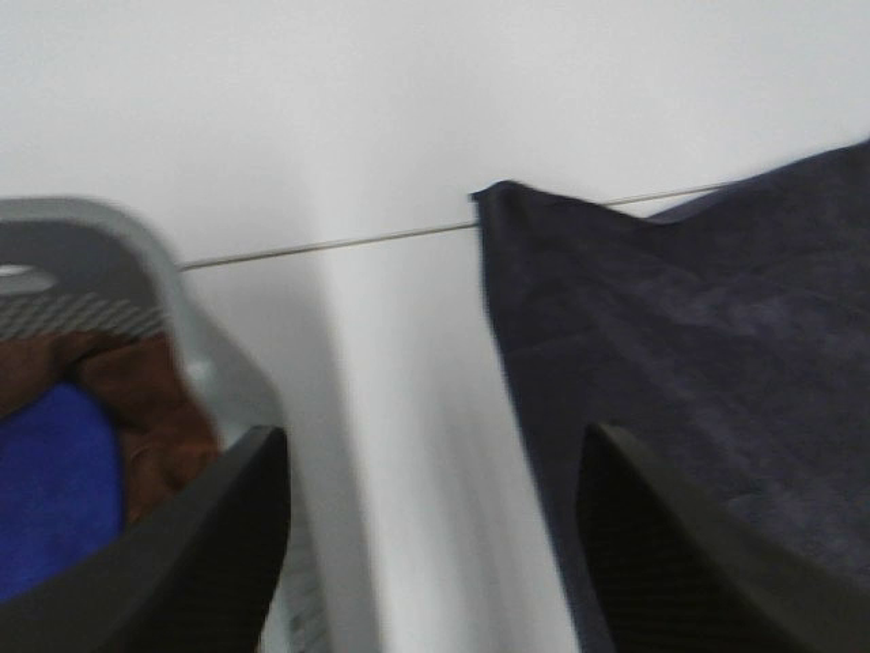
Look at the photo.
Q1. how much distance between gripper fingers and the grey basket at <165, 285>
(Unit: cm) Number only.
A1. 12.8

